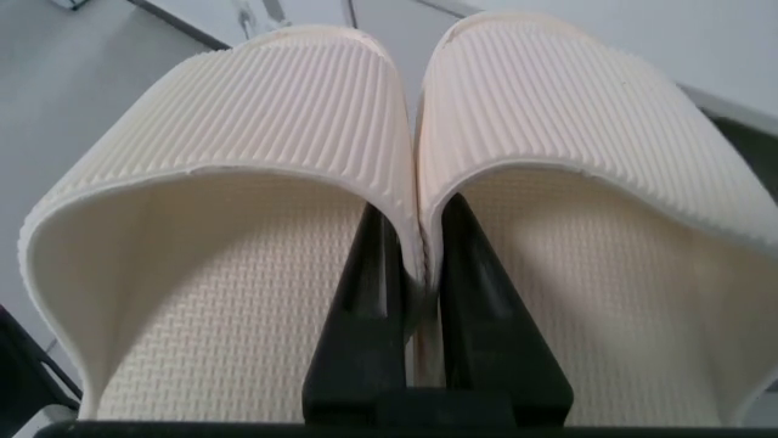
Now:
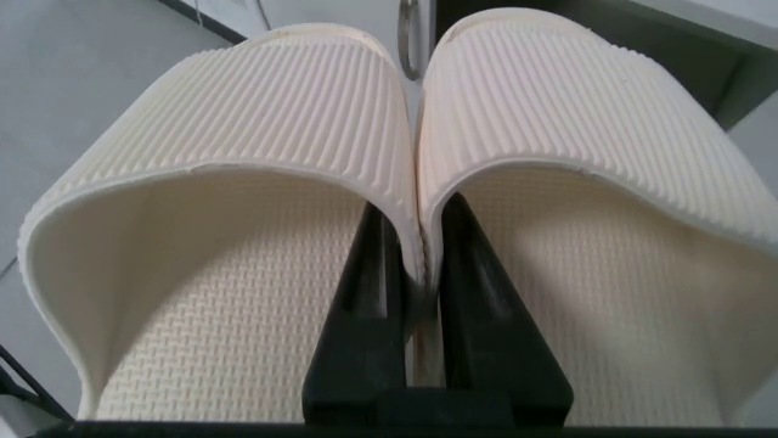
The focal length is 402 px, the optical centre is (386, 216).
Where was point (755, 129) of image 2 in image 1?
out of view
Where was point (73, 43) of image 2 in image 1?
[118, 101]
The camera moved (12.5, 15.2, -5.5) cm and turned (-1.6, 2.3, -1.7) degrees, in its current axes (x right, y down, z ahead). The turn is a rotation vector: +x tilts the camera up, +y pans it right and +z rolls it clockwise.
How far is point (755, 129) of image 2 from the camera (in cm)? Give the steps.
Match in image 1: out of view, so can't triangulate
Depth ≈ 28.4 cm
